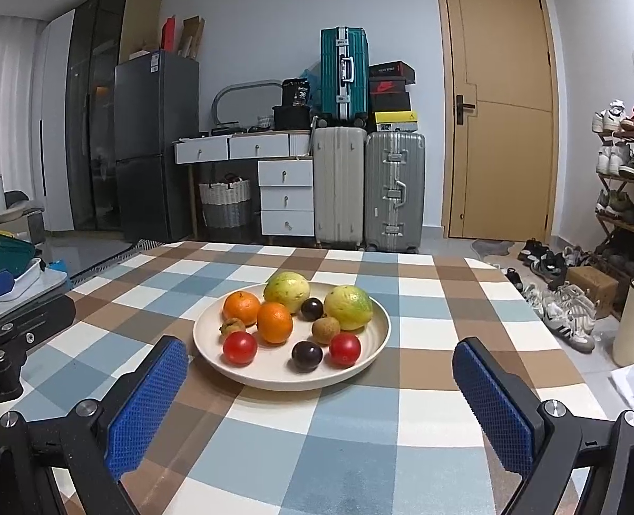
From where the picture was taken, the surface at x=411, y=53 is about 195 centimetres away.
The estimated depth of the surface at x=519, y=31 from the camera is 169 centimetres.
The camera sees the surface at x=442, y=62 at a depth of 193 centimetres.
